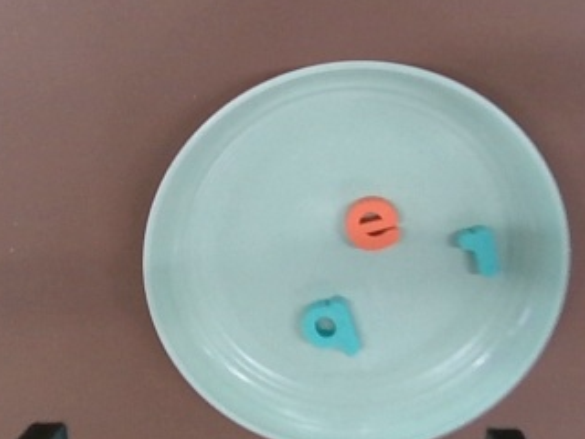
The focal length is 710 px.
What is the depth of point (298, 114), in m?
0.328
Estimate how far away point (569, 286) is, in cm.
36.2
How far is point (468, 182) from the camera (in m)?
0.341
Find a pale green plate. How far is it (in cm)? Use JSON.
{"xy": [255, 220], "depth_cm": 34.6}
